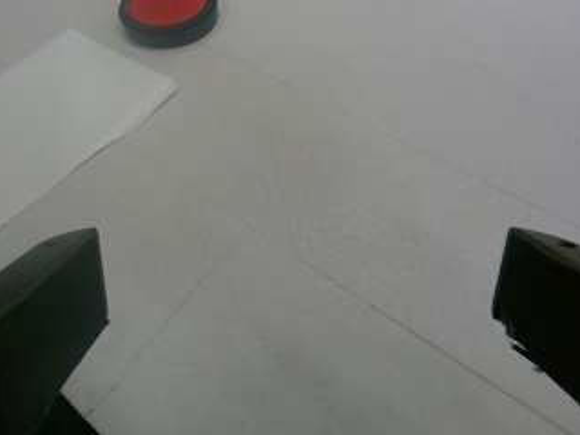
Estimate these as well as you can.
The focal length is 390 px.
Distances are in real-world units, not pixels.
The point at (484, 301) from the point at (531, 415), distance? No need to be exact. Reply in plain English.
Taking depth into account, the point at (484, 301) and the point at (531, 415) are 46mm apart.
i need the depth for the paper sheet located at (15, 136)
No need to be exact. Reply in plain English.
The photo places the paper sheet located at (15, 136) at a depth of 222mm.
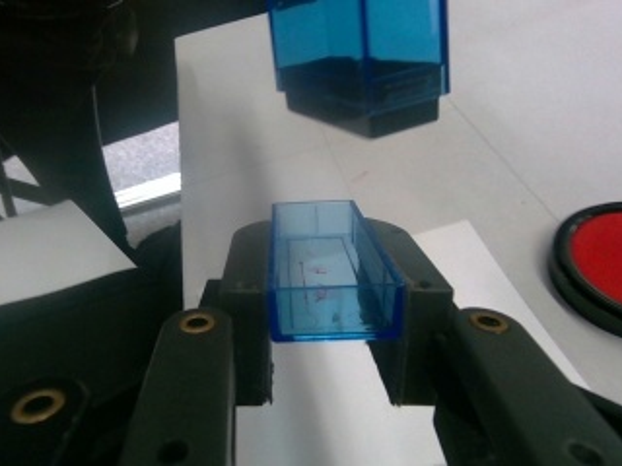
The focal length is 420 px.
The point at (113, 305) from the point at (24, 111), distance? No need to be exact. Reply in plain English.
Taking depth into account, the point at (113, 305) and the point at (24, 111) are 211mm apart.
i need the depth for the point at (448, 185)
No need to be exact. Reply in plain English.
The photo places the point at (448, 185) at a depth of 251mm.
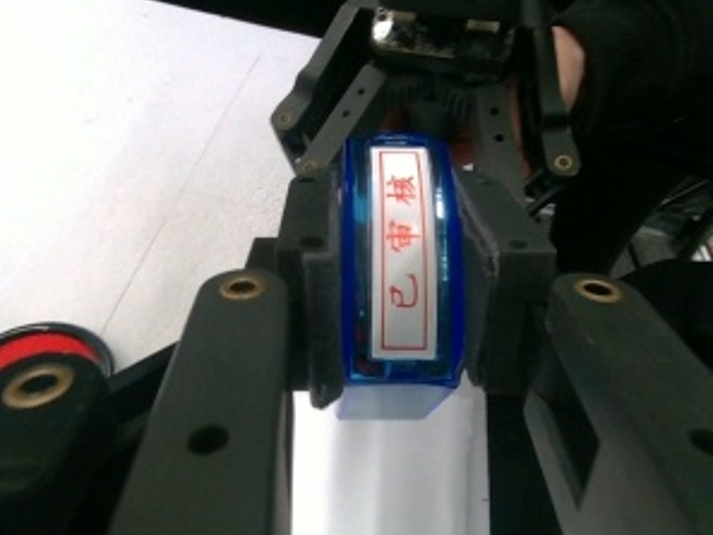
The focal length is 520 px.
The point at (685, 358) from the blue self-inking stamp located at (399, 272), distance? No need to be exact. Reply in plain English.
Taking depth into account, the point at (685, 358) and the blue self-inking stamp located at (399, 272) are 49mm apart.
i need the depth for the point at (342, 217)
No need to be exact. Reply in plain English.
The photo places the point at (342, 217) at a depth of 104mm.
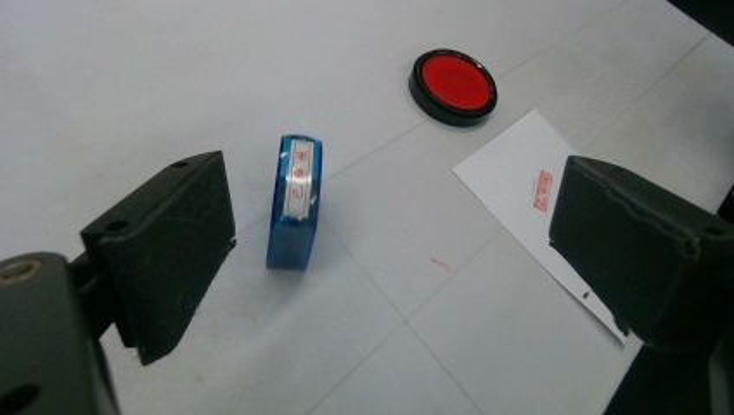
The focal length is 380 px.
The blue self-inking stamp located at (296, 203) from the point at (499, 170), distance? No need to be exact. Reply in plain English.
Taking depth into account, the blue self-inking stamp located at (296, 203) and the point at (499, 170) are 163mm apart.
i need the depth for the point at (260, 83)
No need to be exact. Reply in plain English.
The photo places the point at (260, 83) at a depth of 249mm.
